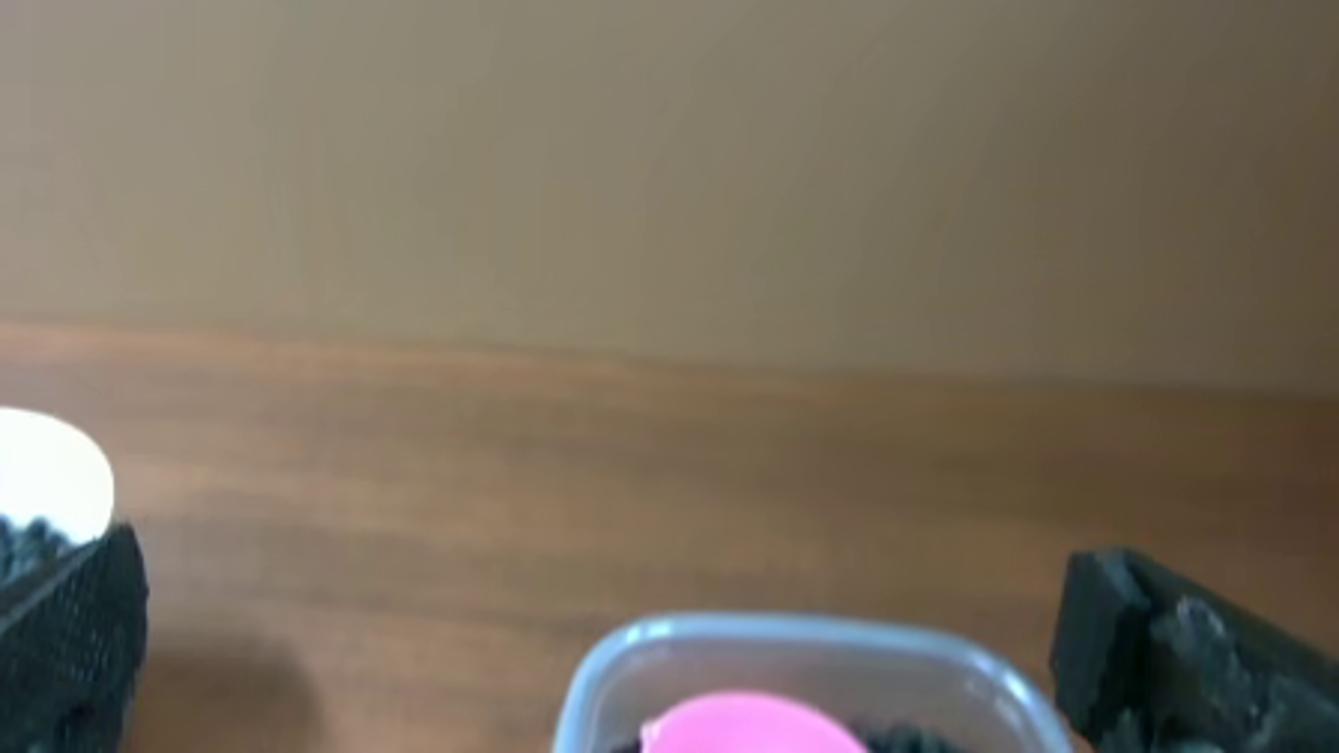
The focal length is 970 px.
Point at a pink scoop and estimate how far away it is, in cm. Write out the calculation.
Pixel: (736, 733)
Opposite edges: (644, 735), (853, 735)
Size in pixels = 853 − 644 = 209 px
Real size ≈ 7.0 cm
Depth = focal length × real size / size in pixels = 970 × 7.0 / 209 = 32.5 cm
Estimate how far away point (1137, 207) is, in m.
0.582
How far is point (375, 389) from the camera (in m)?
0.605
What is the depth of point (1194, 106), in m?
0.555
